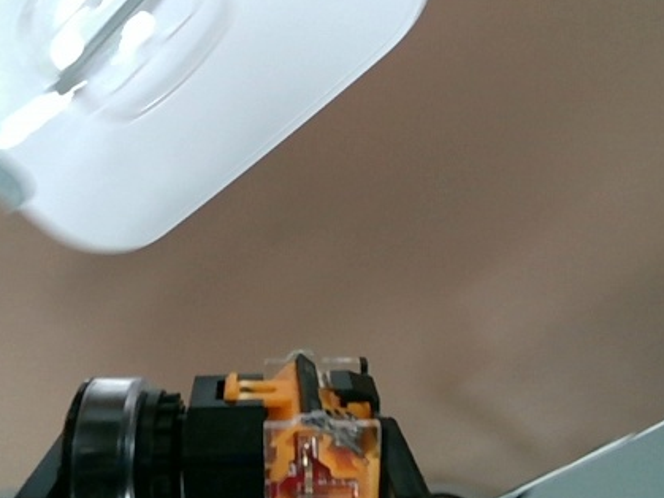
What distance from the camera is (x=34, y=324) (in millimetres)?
710

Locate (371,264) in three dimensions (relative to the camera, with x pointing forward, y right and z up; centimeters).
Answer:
(64.7, 4.0, -1.5)

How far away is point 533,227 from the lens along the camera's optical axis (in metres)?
0.619

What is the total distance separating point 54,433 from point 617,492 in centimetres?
75.6

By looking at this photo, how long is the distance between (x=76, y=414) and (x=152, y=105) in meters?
0.291

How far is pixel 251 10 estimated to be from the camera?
1.138ft

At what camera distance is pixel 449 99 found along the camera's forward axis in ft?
1.771

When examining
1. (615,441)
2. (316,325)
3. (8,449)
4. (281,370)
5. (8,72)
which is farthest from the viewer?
(8,449)

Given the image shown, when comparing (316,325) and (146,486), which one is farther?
(316,325)

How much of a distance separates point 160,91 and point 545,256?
429mm

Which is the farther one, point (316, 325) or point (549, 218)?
point (316, 325)

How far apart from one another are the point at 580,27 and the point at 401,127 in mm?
162

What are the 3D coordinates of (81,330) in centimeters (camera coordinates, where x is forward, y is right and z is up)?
(71.6, -30.1, -9.8)

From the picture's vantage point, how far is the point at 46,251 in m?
0.645

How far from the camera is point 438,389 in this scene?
76.0 centimetres

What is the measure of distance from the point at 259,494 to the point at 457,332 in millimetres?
599

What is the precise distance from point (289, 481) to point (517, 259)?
55.2 centimetres

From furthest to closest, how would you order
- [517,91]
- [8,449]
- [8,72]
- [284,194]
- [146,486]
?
[8,449] → [284,194] → [517,91] → [8,72] → [146,486]

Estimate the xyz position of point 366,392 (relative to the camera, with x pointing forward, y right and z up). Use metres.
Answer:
(0.140, 0.007, -0.032)

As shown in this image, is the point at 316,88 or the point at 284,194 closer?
the point at 316,88

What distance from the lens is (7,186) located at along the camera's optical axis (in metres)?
0.415

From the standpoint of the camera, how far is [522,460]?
83.8cm

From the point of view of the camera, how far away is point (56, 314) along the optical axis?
70.0cm
